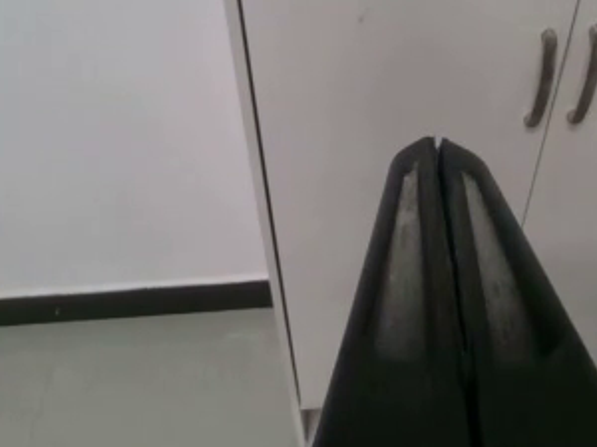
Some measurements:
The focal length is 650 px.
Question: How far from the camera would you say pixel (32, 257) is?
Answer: Close to 48 in.

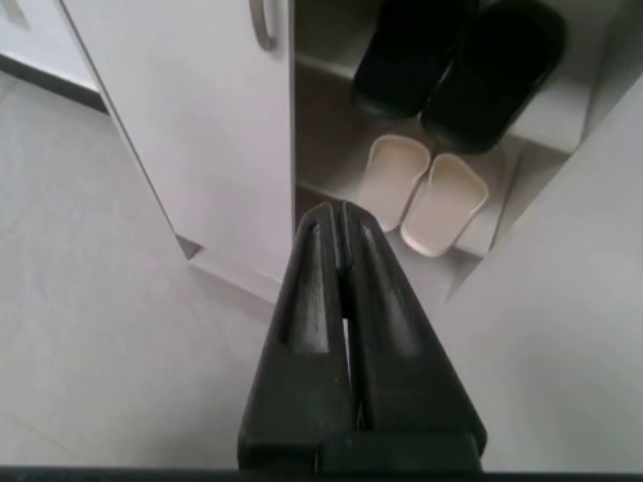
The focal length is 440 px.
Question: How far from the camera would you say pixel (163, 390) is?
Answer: Close to 38 in.

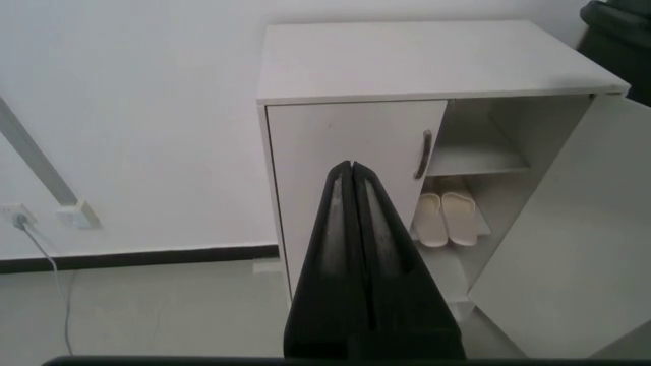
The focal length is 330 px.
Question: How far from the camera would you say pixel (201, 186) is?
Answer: Close to 40 in.

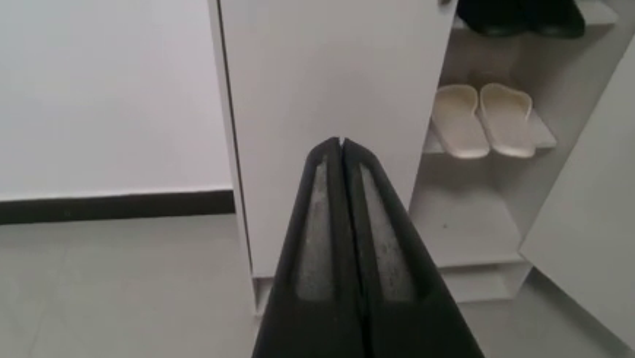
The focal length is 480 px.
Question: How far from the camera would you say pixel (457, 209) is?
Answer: Close to 42 in.

